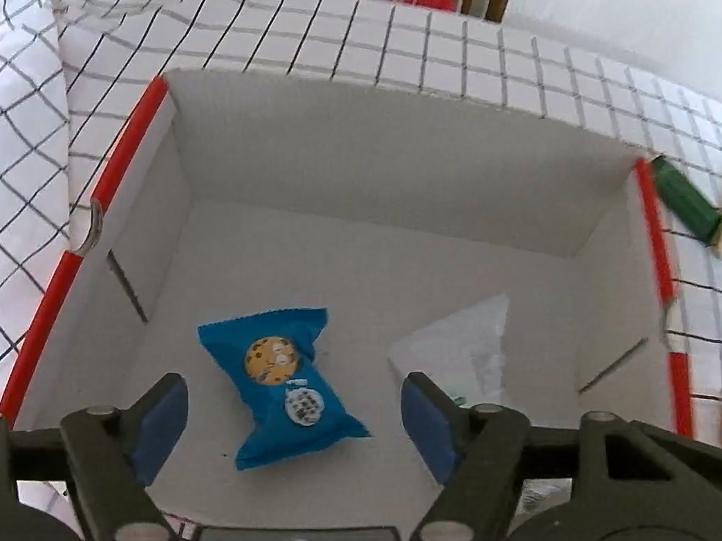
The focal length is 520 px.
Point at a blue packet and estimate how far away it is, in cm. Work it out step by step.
Pixel: (267, 353)
Endpoints: (263, 313), (304, 453)
Span in the image = √((304 − 263)² + (453 − 313)²) = 146 px
Physical span ≈ 7.4 cm
Distance = focal length × physical span ÷ span in the image = 520 × 7.4 ÷ 146 = 26.4 cm
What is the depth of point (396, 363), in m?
0.28
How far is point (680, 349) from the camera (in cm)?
28.7
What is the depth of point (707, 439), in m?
0.25
